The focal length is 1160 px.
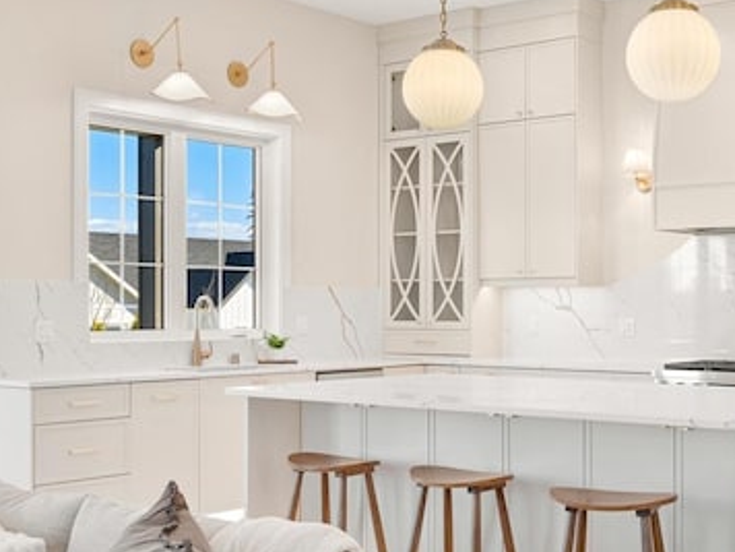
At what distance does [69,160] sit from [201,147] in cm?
101

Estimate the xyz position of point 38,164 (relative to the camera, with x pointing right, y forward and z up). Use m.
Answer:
(-1.60, 5.85, 0.54)

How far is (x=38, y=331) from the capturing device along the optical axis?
5.80 m

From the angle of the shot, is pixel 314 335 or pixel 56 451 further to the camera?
pixel 314 335

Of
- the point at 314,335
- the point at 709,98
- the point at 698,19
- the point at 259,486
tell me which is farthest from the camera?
the point at 314,335

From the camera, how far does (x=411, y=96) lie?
4300 mm

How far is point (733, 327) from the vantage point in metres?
6.44

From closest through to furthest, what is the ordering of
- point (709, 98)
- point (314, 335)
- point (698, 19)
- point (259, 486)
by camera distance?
point (698, 19) → point (259, 486) → point (709, 98) → point (314, 335)

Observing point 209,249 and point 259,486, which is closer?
point 259,486

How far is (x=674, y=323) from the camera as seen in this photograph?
6697mm

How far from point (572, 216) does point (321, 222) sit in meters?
1.58

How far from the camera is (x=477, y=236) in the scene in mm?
7305

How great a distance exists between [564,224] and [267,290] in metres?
1.84

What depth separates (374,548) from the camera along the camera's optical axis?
4.87 metres

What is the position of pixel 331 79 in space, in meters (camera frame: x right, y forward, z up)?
(-0.22, 7.38, 1.22)

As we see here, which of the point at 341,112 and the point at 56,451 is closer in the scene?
the point at 56,451

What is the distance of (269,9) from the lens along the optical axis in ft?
22.9

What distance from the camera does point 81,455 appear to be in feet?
17.6

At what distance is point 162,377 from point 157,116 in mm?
1492

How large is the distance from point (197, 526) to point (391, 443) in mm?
2490

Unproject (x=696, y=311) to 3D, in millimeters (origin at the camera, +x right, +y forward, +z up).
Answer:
(1901, 6606, -201)

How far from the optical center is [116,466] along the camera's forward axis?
18.1 ft

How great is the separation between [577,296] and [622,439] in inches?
127
